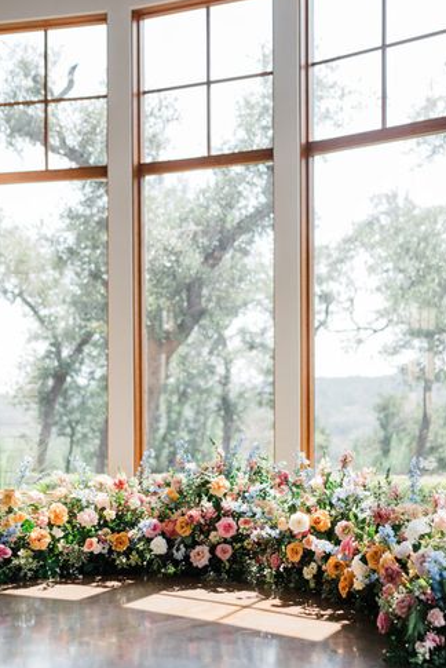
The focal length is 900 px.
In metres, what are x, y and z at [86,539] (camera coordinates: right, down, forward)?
(-0.80, 1.20, 5.21)

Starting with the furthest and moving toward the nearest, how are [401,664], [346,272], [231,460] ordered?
1. [346,272]
2. [231,460]
3. [401,664]

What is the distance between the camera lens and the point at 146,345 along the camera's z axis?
718 cm

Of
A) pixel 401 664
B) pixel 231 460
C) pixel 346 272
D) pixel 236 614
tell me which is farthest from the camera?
pixel 346 272

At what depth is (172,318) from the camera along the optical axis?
712 centimetres

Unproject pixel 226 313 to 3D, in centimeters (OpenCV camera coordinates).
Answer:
(3, -16, 696)

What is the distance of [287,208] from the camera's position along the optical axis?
21.8 ft

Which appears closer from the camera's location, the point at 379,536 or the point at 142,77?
the point at 379,536

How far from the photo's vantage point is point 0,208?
760 cm

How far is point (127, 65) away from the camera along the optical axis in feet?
23.7

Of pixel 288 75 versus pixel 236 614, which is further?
pixel 288 75

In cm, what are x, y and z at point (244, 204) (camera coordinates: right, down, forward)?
(16, -98, 694)

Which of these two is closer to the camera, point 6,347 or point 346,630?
point 346,630

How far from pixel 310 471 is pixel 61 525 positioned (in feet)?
4.85

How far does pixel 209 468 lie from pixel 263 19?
3556 mm

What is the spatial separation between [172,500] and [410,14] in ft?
12.0

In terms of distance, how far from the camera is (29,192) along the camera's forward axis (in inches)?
296

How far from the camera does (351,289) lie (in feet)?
21.2

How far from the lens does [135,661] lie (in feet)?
11.5

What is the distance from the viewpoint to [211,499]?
520cm

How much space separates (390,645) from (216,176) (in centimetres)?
431

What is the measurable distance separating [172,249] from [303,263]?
3.74 feet

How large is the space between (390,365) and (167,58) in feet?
9.95
